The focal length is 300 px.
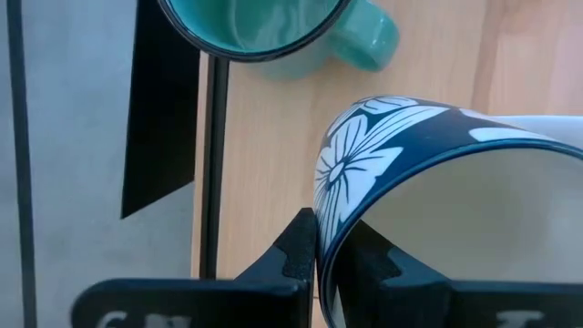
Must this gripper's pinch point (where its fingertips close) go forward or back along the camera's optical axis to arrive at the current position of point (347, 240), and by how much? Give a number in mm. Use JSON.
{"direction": "back", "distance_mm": 30}

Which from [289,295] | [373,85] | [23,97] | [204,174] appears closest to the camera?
[289,295]

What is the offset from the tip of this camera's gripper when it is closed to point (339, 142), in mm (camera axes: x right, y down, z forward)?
(7, -28, 3)

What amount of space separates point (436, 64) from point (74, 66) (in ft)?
4.656

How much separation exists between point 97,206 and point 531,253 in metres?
1.451

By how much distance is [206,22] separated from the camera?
183 mm

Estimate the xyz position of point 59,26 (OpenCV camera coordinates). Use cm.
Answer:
(-93.9, -56.1, 116.8)

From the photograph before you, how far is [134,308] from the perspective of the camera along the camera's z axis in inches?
1.40

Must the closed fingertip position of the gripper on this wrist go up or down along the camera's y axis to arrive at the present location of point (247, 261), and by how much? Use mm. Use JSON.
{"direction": "down", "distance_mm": 62}

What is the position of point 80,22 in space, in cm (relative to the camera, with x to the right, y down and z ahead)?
(-84.3, -57.1, 115.1)

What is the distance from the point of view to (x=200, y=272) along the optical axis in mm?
277

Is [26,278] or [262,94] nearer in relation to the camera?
[262,94]

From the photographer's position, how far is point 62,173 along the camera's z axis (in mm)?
1233

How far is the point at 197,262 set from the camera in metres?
0.281

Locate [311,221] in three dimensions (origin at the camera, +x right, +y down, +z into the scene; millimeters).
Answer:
(5, 17, 91)

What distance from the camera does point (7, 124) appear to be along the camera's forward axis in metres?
1.242

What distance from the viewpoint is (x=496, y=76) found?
0.260 metres

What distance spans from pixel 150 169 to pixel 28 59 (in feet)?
3.844

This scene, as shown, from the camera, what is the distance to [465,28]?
218mm

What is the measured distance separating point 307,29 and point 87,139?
4.265 ft

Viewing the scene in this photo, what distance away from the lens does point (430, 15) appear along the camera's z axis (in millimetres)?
220

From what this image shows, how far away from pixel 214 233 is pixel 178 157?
386 millimetres

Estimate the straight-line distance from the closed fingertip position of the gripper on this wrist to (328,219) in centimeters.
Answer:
2.5

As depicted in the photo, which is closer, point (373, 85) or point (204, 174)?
point (373, 85)

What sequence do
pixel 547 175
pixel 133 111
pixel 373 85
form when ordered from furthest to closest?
pixel 133 111
pixel 373 85
pixel 547 175

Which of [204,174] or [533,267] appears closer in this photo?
[533,267]

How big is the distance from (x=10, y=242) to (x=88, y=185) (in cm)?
48.3
